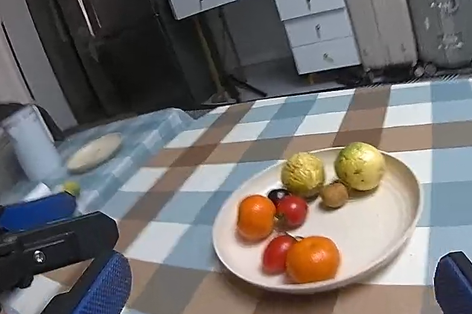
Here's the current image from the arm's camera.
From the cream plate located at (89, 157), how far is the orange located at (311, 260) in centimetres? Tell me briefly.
It's about 93.0 cm.

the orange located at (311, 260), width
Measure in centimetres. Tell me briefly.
Just about 4.0 cm.

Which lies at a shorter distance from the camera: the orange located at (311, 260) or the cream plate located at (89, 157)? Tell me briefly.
The nearer one is the orange.

